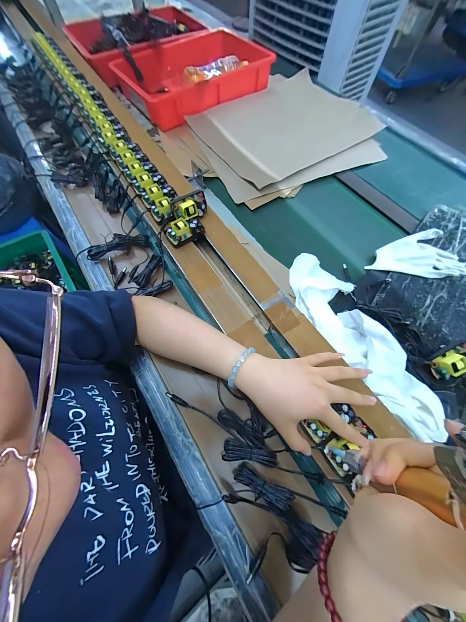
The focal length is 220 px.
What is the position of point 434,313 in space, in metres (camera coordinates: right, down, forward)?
(0.376, 0.004, 0.404)

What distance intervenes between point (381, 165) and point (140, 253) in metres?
0.68

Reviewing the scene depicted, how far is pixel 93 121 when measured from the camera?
1.692 feet

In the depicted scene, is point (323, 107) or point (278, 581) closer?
point (278, 581)

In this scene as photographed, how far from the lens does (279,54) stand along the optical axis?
101.4 cm

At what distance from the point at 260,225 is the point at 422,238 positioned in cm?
33.8

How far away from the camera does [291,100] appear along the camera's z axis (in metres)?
0.71

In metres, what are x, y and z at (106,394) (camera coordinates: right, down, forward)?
(-0.161, 0.105, 0.275)

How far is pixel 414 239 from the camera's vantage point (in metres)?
0.45

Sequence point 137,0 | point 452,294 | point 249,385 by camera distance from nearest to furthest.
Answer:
point 249,385 → point 452,294 → point 137,0

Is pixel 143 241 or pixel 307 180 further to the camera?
pixel 307 180

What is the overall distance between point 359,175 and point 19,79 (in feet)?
3.69

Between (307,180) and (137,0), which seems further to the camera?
(137,0)

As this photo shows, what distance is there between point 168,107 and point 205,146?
0.14 m

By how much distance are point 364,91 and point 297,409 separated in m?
1.57

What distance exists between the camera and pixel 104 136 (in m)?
0.48

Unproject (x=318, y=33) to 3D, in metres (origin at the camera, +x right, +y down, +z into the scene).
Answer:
(0.326, -1.065, 0.831)

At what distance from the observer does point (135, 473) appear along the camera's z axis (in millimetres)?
258

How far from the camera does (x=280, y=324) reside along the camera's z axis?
35.2cm

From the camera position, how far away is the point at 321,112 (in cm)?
72.0

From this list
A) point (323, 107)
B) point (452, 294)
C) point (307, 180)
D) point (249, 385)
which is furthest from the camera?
point (323, 107)

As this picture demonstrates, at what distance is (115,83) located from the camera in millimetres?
679

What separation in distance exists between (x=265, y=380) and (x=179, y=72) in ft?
3.39
